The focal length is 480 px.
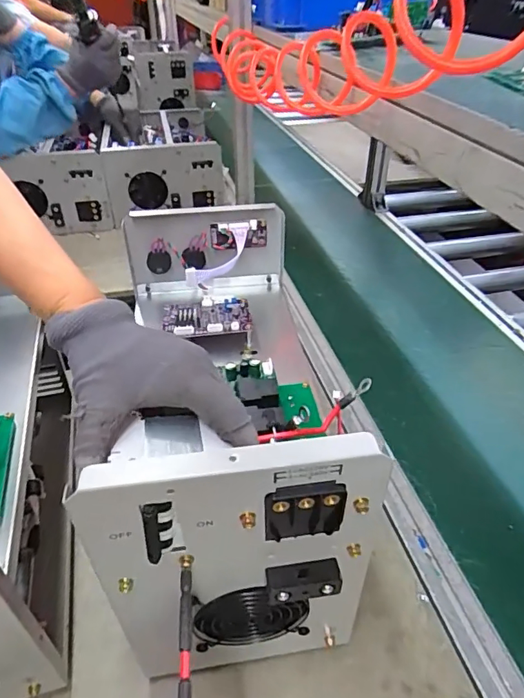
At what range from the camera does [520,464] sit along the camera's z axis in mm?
583

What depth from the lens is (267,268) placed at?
0.589 metres

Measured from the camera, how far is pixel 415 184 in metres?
1.390

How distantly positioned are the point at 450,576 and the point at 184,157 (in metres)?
0.953

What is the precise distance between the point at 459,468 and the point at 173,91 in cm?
147.8

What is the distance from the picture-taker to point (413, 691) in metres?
0.412

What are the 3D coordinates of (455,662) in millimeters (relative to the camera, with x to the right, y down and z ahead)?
(174, 282, 428)

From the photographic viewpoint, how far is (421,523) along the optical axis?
53.6cm

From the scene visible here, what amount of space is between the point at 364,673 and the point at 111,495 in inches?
12.67

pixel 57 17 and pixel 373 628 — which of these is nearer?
pixel 373 628

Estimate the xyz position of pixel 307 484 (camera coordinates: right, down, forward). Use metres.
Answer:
(0.026, 0.077, 0.270)

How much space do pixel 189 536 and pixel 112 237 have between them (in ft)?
3.229

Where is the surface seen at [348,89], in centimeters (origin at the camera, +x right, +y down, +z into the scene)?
(10.0, -30.1, 55.1)

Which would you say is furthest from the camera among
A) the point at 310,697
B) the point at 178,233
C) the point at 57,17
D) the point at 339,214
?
the point at 57,17

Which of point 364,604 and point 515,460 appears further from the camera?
point 515,460

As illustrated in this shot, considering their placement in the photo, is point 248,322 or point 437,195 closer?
point 248,322

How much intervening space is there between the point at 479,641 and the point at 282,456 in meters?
0.336

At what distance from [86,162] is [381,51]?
666 millimetres

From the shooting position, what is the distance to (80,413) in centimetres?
29.0

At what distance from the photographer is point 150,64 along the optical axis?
150.5cm

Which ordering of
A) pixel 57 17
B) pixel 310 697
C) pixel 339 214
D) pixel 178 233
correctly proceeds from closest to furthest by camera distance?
pixel 310 697
pixel 178 233
pixel 339 214
pixel 57 17

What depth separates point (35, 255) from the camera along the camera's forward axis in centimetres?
31.4

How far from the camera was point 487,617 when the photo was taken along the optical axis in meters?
0.453
